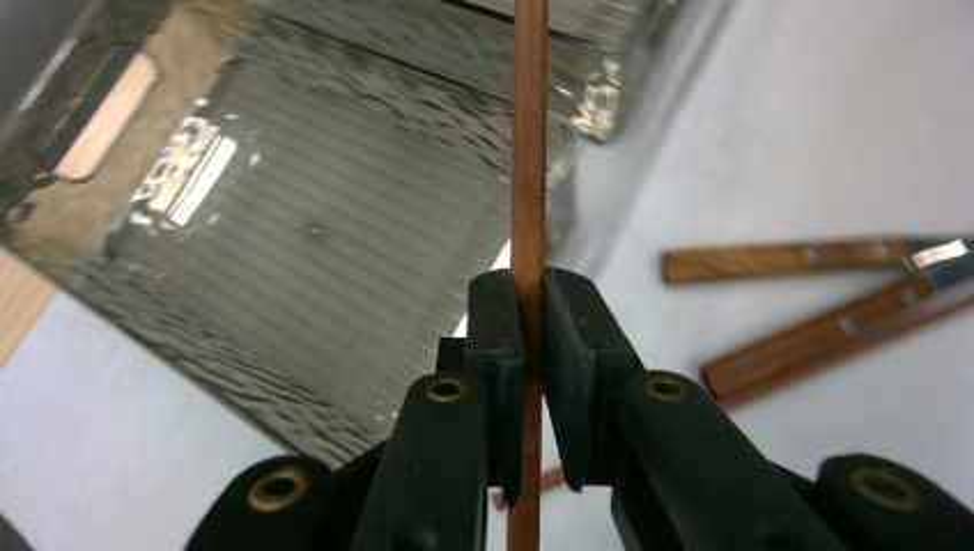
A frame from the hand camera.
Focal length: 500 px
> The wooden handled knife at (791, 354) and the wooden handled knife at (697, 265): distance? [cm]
Around 5.4 cm, point to point.
